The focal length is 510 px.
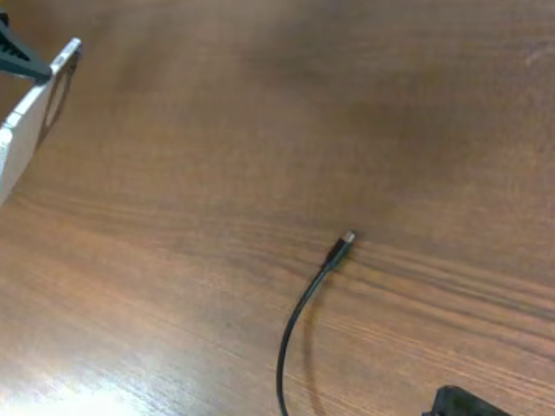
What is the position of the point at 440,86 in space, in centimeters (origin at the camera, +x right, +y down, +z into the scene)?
(10.7, -8.1, 36.5)

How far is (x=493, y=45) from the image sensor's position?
1.161 ft

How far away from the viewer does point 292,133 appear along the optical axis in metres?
0.419

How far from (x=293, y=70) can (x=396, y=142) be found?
120mm

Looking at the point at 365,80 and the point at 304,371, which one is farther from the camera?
the point at 365,80

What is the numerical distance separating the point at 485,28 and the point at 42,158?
51.9 cm

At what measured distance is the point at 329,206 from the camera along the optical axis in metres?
0.382

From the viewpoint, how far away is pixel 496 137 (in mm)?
335

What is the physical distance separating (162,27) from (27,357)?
0.404 meters

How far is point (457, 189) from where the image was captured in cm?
33.7

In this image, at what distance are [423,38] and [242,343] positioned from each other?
0.845 feet

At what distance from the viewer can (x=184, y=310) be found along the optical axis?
1.395 ft

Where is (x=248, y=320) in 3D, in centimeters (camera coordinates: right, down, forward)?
(-2.3, 8.6, 38.8)

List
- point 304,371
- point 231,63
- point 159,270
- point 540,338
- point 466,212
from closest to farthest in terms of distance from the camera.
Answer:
point 540,338 < point 466,212 < point 304,371 < point 159,270 < point 231,63

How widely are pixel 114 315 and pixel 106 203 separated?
12.6 cm

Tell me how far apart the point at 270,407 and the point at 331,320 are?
3.00 inches

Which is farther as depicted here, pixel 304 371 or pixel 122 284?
pixel 122 284

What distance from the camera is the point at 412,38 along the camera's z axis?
1.269 feet

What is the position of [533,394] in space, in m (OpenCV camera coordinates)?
(0.131, 0.098, 0.285)

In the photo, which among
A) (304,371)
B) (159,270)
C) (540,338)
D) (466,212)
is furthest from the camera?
(159,270)

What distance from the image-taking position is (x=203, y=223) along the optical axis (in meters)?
0.442

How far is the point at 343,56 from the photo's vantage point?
415 millimetres

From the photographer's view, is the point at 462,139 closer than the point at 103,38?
Yes
